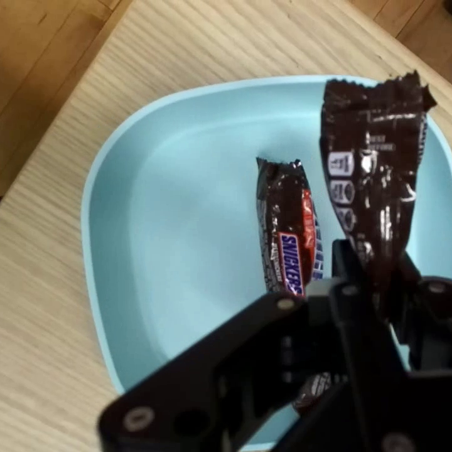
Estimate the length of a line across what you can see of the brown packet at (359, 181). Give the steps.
Actual size ≈ 2.7 cm
Edges: (325, 175), (415, 193)
Apparent size = √((415 − 325)² + (193 − 175)²) = 92 px
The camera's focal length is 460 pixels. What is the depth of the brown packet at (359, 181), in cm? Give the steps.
Distance = focal length × actual size / apparent size = 460 × 2.7 / 92 = 13.5 cm
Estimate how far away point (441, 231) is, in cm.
24.7
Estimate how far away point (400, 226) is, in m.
0.138
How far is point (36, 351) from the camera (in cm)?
24.8
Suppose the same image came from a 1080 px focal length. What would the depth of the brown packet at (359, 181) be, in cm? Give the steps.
Distance = focal length × actual size / apparent size = 1080 × 2.7 / 92 = 31.7 cm
